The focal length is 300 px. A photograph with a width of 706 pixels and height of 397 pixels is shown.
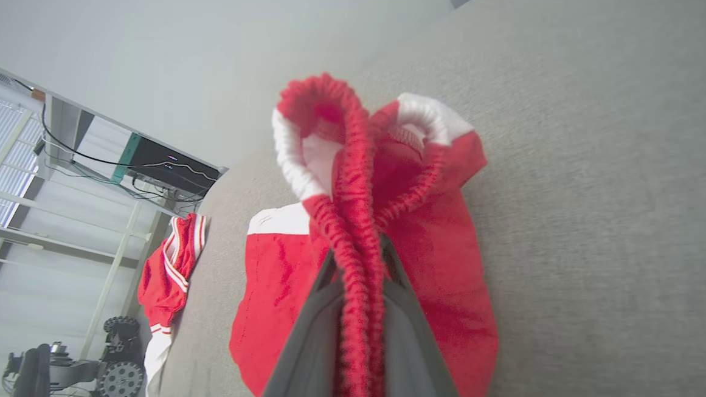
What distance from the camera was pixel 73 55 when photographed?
69.4 centimetres

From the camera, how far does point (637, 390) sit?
103mm

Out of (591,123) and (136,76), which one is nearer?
(591,123)

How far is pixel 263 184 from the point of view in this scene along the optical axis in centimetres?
42.8

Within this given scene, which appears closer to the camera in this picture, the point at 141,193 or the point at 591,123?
the point at 591,123

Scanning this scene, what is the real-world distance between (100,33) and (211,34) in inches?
10.18

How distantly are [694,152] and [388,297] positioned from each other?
0.474ft

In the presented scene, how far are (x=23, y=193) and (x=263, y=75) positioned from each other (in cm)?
200.6

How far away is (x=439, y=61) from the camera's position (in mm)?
263

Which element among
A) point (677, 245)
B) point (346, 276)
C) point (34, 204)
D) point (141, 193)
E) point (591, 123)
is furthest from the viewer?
point (34, 204)

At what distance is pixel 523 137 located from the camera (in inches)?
6.75

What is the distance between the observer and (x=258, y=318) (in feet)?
0.825

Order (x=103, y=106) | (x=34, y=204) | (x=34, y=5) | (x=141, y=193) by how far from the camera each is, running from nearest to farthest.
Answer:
(x=34, y=5) < (x=103, y=106) < (x=141, y=193) < (x=34, y=204)

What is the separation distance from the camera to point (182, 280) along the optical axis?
48.5 cm

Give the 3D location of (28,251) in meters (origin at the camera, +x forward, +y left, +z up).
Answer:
(1.704, 1.902, -0.311)

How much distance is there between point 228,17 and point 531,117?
619mm

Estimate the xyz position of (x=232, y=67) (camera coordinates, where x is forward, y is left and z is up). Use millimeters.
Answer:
(690, 280, 303)

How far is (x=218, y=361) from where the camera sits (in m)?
0.329

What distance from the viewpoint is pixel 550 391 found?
12.1cm

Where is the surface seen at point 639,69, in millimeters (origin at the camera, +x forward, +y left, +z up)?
(142, -143, 65)

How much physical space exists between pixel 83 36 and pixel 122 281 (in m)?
1.821

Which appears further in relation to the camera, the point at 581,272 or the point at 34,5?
the point at 34,5

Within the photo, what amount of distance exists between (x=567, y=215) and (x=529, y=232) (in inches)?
0.72
